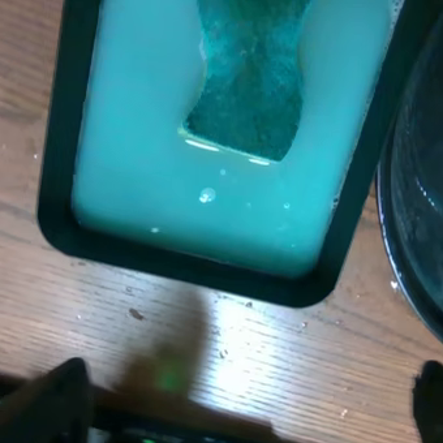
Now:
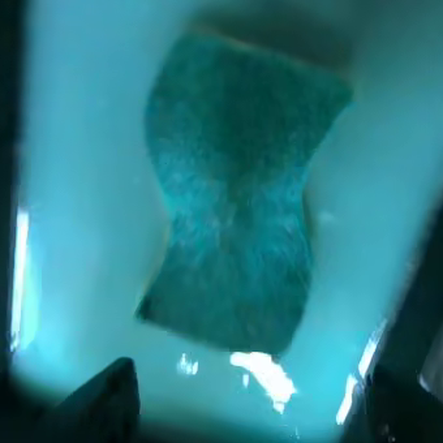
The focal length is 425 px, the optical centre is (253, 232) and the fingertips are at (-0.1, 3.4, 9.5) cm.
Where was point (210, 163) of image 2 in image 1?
[241, 8]
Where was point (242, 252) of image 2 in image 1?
[260, 74]
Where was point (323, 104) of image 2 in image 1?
out of view
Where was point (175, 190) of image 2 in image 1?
[214, 36]
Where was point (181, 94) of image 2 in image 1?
out of view
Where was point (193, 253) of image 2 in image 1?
[225, 79]
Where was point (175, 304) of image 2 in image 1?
[210, 117]
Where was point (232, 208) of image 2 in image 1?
[255, 40]
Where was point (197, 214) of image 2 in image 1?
[229, 50]
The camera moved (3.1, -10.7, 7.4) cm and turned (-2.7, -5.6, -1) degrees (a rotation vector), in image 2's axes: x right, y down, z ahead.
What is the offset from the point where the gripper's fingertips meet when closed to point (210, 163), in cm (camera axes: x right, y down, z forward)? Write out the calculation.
Match in image 1: (241, 8)
Lens distortion: small
With the camera's turn undone = (241, 8) rotated by (2.7, 5.6, 1) degrees = (287, -19)
Disparity in y = -19 - 163 = -182 px
Pixels from centre = -19 - 232 = -251 px
Depth = (focal length × move down - pixels from centre × move ahead) / disparity = (425 × (-10.7) - (-251) × 7.4) / (-182) = (-4547.5 - (-1857.4)) / (-182) = -2690.1 / (-182) = 14.8 cm
Right of the camera = (x - centre x) × depth / focal length = (210 - 253) × 14.8 / 425 = -1.5 cm
Down from the camera = (y - centre y) × depth / focal length = (163 - 232) × 14.8 / 425 = -2.4 cm
From the fingertips = (right, down, depth) - fingertips = (-1.5, -2.4, 14.8) - (-0.1, 3.4, 9.5) = (-1.4, -5.8, 5.3) cm
Is that point where the fingertips would close? no
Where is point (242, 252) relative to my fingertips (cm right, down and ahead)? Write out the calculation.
Match in image 1: (260, 74)
Lens distortion: small
With the camera's turn undone = (260, 74) rotated by (2.7, 5.6, 1) degrees = (305, 50)
Disparity in y = 50 - 252 = -202 px
Pixels from centre = 50 - 232 = -182 px
Depth = (focal length × move down - pixels from centre × move ahead) / disparity = (425 × (-10.7) - (-182) × 7.4) / (-202) = (-4547.5 - (-1346.8)) / (-202) = -3200.7 / (-202) = 15.8 cm
Right of the camera = (x - centre x) × depth / focal length = (242 - 253) × 15.8 / 425 = -0.4 cm
Down from the camera = (y - centre y) × depth / focal length = (252 - 232) × 15.8 / 425 = 0.7 cm
From the fingertips = (right, down, depth) - fingertips = (-0.4, 0.7, 15.8) - (-0.1, 3.4, 9.5) = (-0.3, -2.7, 6.3) cm
Is that point where the fingertips would close? no
